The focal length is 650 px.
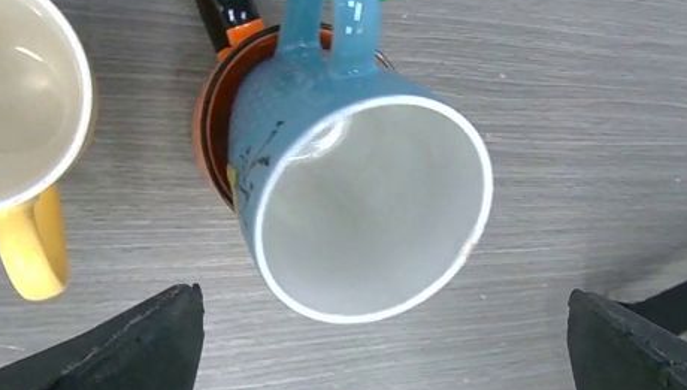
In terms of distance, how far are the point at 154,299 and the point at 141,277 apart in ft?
0.686

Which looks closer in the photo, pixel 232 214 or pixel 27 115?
pixel 27 115

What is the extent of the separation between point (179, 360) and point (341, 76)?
97mm

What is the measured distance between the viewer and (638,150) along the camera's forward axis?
0.410 metres

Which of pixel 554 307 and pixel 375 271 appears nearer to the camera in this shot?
pixel 375 271

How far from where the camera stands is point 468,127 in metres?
0.199

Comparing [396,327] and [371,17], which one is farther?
[396,327]

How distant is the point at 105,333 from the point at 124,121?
22.7cm

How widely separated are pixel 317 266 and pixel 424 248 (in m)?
0.039

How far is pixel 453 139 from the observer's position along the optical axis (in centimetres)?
20.5

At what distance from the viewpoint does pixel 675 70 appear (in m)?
0.413

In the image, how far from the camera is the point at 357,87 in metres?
0.190

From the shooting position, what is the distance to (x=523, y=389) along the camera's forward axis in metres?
0.402

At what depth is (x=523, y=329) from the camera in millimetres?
398

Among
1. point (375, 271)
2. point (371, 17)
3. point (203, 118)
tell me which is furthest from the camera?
point (203, 118)

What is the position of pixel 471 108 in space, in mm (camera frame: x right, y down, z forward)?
(75, -50, 373)

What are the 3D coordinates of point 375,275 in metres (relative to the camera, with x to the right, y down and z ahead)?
(0.012, 0.029, 0.230)

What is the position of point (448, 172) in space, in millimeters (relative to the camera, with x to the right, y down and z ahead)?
(36, -7, 216)

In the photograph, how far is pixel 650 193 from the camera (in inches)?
16.39

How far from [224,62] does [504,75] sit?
0.191 meters

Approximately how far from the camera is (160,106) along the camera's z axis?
1.065 ft

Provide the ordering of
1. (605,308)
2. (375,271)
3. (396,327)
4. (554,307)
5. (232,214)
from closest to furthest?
1. (605,308)
2. (375,271)
3. (232,214)
4. (396,327)
5. (554,307)

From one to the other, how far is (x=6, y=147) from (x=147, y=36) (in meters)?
0.081
